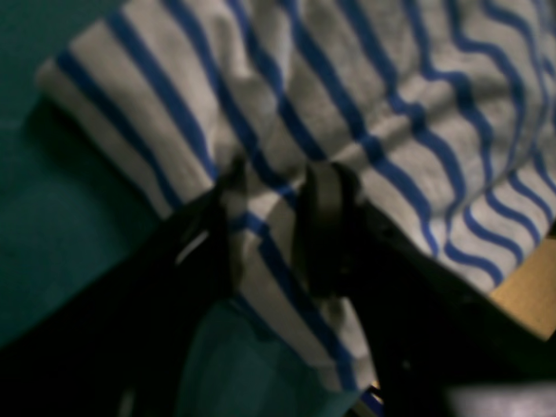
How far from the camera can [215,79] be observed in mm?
109

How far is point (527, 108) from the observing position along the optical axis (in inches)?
6.10

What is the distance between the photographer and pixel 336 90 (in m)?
0.121

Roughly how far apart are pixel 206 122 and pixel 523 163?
6.86 inches

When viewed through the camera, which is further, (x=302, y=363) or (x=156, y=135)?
(x=302, y=363)

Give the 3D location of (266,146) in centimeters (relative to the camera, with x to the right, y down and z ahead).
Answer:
(-0.4, -2.3, 11.7)

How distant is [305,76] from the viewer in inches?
4.62

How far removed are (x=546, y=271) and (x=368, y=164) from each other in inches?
74.34

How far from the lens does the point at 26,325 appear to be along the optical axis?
10.5cm

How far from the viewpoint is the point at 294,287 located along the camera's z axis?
11.4 centimetres

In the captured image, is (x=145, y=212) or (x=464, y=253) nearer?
(x=145, y=212)

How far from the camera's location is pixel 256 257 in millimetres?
113

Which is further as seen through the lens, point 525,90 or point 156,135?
point 525,90

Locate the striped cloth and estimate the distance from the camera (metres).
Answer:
(350, 99), 0.123 metres

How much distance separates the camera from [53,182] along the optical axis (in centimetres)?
10.5

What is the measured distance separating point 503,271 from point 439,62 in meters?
0.110

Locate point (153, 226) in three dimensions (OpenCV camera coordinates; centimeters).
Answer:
(-4.5, 0.6, 11.6)
